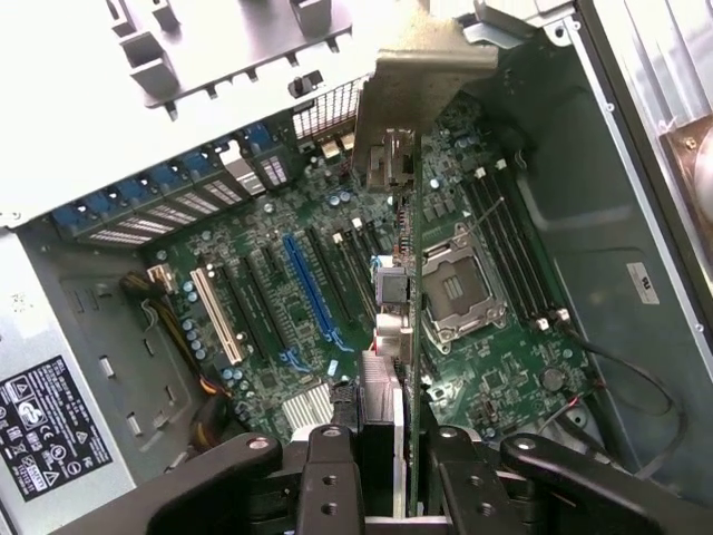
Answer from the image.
Taking the spot at <152, 294> as the closer one, how much farther is the spot at <647, 454>? A rough figure will do.
by 58mm

Taking the spot at <567, 159> as the closer one, how much farther is the spot at <98, 33>? A rough figure will do.
by 75mm

Taking the spot at <30, 297> as the closer one, how much farther is the spot at <241, 280>? A rough figure will do.
by 149mm

how far is it the spot at <461, 268> to the spot at <152, 294>
A rough figure will do.
Just about 255mm.

I need the actual distance from the spot at <98, 33> to the spot at <241, 280>, not the on-screen one. A rough figure will do.
roughly 258mm

Looking at this photo, what's the depth of the spot at <461, 268>? A rough figure will do.
The camera is 392mm from the spot at <461, 268>.

Could you work out the distance between the spot at <567, 159> and the spot at <647, 454>? A rough figure will do.
~266mm

